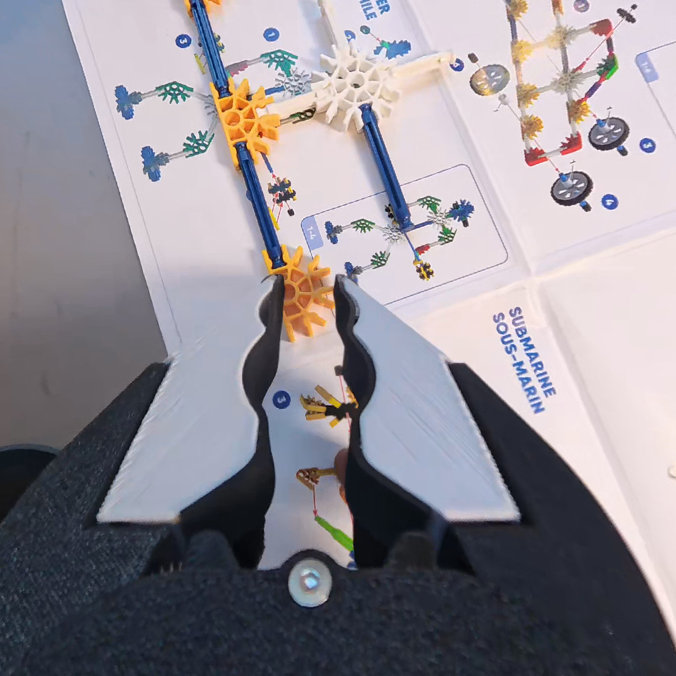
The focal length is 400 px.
At what distance from the camera does the point at 342,216 appear? In inches, please. Leave out the unit.

6.5

From this vantage point, how far off is the point at 187,9? In inches, please. Leave out the unit.

6.6

the camera and the point at 360,337 less than 7.5 inches apart?

Yes.

What is the depth value of the point at 645,635? In inches, please. Leave out the unit.

2.1

